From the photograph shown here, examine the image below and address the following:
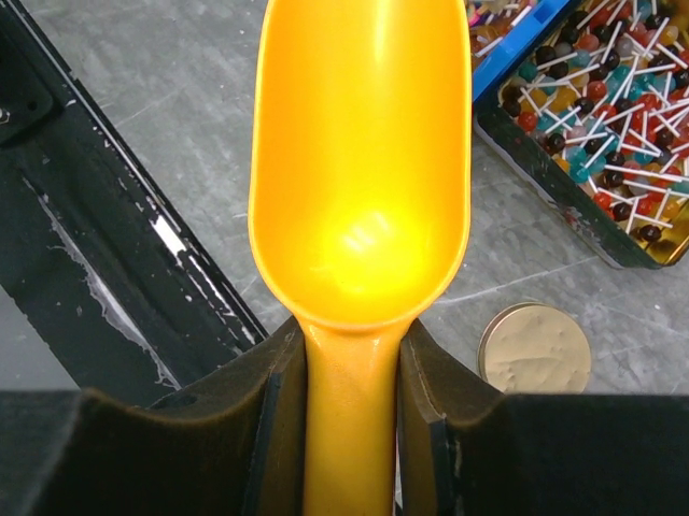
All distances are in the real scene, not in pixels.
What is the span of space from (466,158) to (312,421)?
78 mm

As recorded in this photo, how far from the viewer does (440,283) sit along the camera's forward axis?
0.379 ft

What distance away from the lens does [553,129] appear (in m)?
0.341

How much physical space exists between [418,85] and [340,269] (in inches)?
2.13

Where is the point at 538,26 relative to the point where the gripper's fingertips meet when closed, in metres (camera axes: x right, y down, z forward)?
(0.101, -0.143, 0.094)

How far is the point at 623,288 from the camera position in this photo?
0.350 meters

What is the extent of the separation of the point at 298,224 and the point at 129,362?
0.873ft

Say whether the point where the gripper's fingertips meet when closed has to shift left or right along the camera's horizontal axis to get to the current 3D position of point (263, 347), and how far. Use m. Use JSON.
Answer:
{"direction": "left", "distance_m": 0.022}

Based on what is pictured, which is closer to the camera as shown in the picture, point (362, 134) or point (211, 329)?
point (362, 134)

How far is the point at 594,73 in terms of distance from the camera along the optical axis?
34.0 centimetres

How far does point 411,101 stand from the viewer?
12.7 centimetres

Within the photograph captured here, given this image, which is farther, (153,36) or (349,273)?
(153,36)

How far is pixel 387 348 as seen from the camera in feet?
0.371

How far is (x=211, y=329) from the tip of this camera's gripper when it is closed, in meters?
0.222

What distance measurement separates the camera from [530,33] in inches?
9.55

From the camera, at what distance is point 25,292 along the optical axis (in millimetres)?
340

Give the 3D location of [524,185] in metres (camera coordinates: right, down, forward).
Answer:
(0.140, -0.056, 0.352)

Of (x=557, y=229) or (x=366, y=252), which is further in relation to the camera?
(x=557, y=229)

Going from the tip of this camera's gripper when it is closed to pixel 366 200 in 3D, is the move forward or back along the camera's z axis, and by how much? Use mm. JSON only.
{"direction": "back", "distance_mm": 19}

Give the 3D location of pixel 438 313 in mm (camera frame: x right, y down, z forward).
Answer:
(71, 42, 348)

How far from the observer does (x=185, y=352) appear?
1.126 ft

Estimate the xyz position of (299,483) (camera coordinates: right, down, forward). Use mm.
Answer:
(-10, 52, 109)

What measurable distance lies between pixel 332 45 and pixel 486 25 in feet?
0.725

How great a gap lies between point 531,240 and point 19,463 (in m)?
0.360

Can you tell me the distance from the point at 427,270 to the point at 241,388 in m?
0.057
